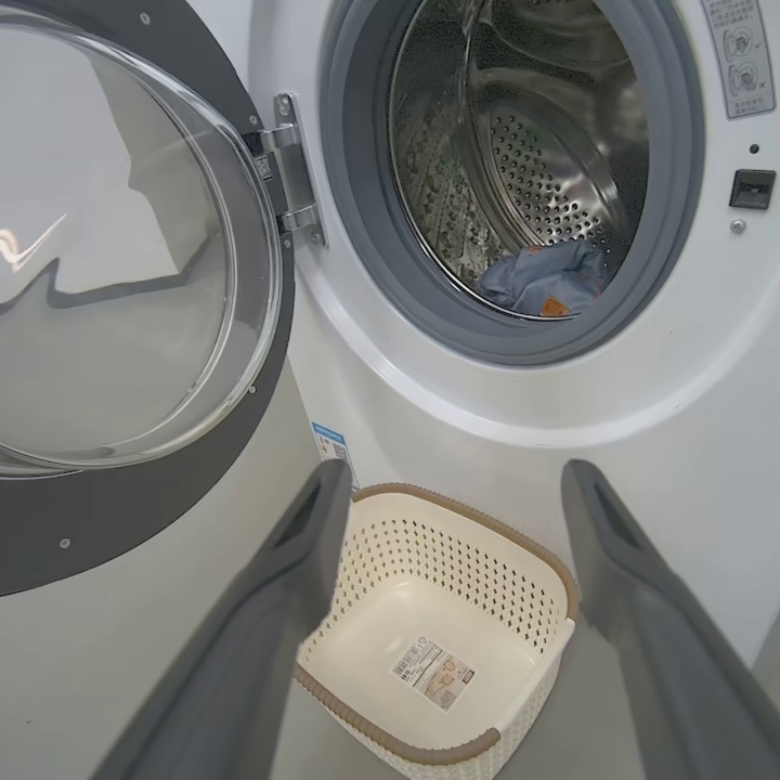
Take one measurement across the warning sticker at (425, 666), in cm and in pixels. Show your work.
Physical span ≈ 7.0 cm
Edges: (405, 653), (462, 692)
Span in pixels = √((462 - 405)² + (692 - 653)²) = 69 px
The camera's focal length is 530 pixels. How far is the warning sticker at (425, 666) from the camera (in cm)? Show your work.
Distance from the camera = focal length · physical span / span in pixels = 530 · 7.0 / 69 = 53.8 cm
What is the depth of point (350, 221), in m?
0.50
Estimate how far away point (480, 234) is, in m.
0.71
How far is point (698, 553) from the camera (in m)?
0.43
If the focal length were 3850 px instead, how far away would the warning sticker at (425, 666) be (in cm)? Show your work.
Distance from the camera = focal length · physical span / span in pixels = 3850 · 7.0 / 69 = 390.6 cm
